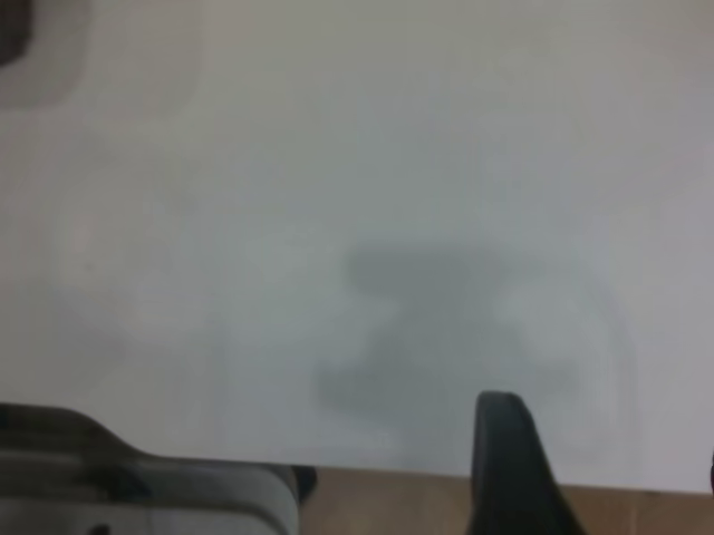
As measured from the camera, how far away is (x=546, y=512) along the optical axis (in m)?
0.087

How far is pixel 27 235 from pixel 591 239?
0.346m

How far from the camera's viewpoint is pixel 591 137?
0.431 meters

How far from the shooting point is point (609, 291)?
0.433 meters

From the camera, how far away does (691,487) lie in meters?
0.437

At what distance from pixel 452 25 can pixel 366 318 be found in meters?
0.190

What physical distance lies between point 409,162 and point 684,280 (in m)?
0.191

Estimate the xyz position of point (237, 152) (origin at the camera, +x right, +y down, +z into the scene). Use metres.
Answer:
(-0.070, -0.074, 0.416)

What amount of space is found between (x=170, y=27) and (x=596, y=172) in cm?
27.7

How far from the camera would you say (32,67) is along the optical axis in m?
0.405

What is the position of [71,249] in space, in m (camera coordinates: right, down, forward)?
(-0.167, -0.014, 0.410)

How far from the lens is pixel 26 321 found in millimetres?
408

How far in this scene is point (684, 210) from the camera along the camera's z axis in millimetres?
436

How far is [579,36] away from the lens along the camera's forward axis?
0.429m

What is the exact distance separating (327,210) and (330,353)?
0.294 ft

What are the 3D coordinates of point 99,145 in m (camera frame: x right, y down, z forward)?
(-0.150, -0.077, 0.410)

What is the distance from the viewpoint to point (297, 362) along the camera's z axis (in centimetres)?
42.0

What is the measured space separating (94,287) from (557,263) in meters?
0.286
